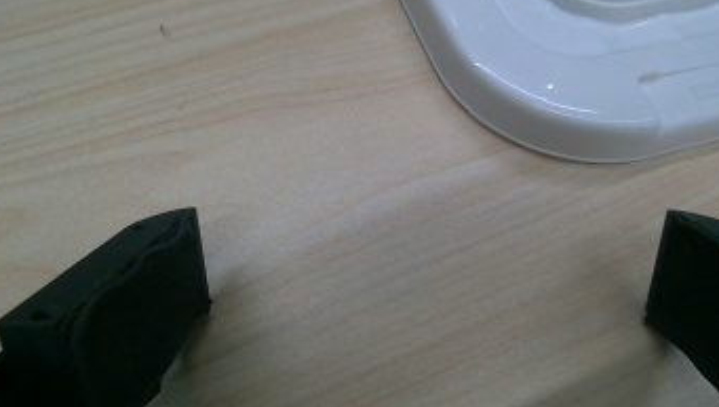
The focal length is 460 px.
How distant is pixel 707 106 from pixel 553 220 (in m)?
0.05

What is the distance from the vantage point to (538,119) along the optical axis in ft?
0.34

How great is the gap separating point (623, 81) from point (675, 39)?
2.6 cm

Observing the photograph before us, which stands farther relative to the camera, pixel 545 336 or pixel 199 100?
pixel 199 100

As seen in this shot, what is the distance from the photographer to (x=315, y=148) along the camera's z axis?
0.380ft

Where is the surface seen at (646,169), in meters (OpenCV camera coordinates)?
(0.071, -0.008, 0.108)

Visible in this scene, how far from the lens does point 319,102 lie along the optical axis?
0.12m

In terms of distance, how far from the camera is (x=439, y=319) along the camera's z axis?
9.5cm

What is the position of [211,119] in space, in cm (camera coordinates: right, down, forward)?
(-3.8, -2.2, 12.1)

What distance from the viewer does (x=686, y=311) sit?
0.241 feet

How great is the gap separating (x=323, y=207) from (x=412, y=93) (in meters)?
0.04

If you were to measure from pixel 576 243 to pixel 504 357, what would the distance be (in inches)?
1.23

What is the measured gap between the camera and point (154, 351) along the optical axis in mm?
72

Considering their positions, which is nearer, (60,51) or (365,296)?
(365,296)

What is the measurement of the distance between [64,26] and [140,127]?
0.05m

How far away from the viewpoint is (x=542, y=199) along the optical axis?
0.348 feet

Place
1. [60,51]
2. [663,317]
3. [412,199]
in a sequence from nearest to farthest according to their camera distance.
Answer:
[663,317] → [412,199] → [60,51]

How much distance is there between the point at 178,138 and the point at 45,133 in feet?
0.11

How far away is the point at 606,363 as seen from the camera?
89 mm

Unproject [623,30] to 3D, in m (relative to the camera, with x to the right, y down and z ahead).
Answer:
(0.071, -0.047, 0.119)

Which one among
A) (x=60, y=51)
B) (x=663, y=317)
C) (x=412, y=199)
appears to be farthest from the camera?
(x=60, y=51)

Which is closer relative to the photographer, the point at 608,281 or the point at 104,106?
the point at 608,281

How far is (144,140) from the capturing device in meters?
0.12
